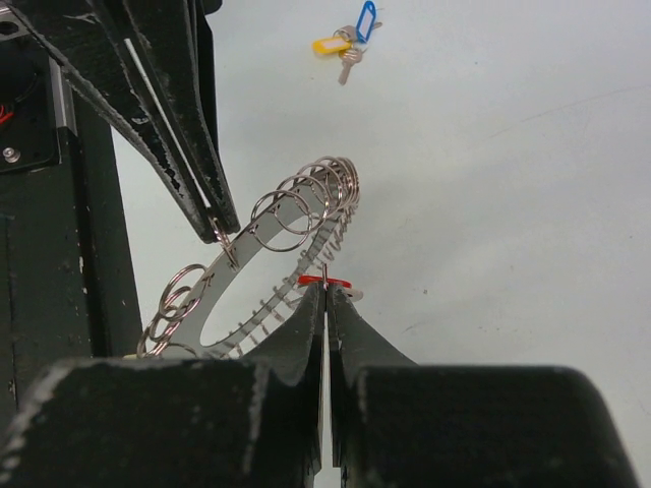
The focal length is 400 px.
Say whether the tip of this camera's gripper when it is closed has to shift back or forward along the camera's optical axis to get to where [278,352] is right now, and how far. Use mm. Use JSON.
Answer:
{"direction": "back", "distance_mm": 66}

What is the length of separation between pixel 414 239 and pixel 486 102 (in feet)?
0.614

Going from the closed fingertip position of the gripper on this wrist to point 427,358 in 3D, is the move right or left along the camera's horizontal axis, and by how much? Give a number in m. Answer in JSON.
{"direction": "right", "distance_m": 0.086}

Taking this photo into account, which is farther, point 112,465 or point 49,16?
point 49,16

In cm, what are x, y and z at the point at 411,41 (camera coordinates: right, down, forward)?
(9.5, -23.9, 45.9)

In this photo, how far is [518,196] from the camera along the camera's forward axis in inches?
15.79

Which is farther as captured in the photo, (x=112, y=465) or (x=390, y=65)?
(x=390, y=65)

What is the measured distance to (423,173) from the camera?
0.405 meters

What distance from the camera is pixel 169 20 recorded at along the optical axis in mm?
102

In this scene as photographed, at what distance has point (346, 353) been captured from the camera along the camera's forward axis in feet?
0.273

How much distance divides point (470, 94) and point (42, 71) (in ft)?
1.500

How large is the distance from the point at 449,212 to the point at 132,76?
332 millimetres

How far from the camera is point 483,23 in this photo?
1.551 feet

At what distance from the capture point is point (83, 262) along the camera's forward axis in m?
0.354

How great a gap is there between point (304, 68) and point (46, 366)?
0.377 meters

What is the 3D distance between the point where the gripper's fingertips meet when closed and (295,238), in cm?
22.5

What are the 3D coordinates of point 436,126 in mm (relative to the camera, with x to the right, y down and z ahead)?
(114, -128, 424)

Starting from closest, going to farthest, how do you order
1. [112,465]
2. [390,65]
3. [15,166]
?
[112,465], [15,166], [390,65]

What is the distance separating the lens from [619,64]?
460 mm

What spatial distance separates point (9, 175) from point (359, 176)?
1.104 ft

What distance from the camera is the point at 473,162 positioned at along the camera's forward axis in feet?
1.352

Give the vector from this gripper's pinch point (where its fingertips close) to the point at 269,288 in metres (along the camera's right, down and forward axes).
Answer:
(-0.053, 0.021, 0.204)

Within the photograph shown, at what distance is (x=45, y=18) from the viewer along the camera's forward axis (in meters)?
0.097

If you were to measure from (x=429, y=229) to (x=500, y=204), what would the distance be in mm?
80

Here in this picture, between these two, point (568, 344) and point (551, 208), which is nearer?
point (568, 344)

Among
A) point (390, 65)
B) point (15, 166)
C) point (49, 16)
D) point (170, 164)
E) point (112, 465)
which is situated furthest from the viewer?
point (390, 65)

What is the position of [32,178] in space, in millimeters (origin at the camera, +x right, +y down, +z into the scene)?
(-285, -65, 376)
